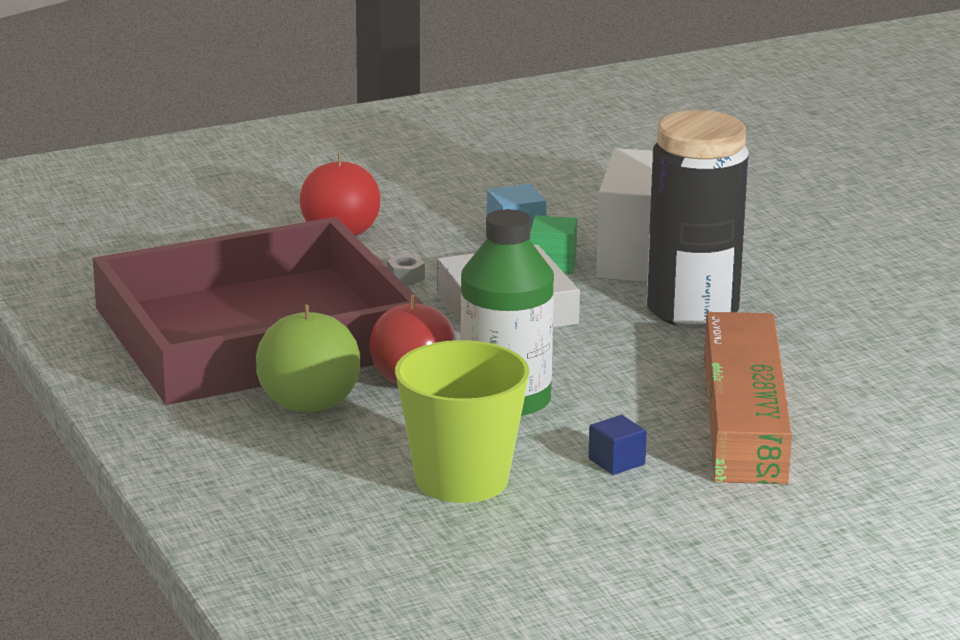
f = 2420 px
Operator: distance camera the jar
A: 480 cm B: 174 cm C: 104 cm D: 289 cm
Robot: B: 174 cm
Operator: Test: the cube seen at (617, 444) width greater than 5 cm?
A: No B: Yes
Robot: A: No
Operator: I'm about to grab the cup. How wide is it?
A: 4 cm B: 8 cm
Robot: B: 8 cm
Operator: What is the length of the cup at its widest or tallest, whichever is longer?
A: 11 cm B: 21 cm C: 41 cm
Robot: A: 11 cm
